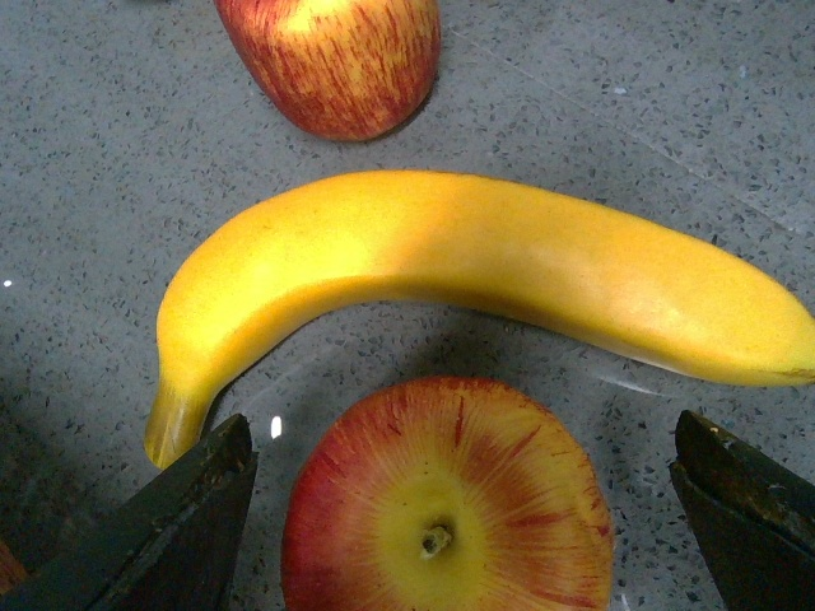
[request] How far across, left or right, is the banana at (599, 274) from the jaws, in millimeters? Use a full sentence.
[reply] The sideways correction needed to align the end effector with the banana at (599, 274) is 39 mm right.
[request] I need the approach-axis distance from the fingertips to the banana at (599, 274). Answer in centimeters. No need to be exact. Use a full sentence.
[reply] Looking down the gripper's axis, the fingertips are behind the banana at (599, 274) by 4 cm.
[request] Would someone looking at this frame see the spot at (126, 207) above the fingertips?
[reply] Yes.
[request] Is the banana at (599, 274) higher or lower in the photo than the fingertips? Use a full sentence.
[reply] The banana at (599, 274) is higher in the photo.
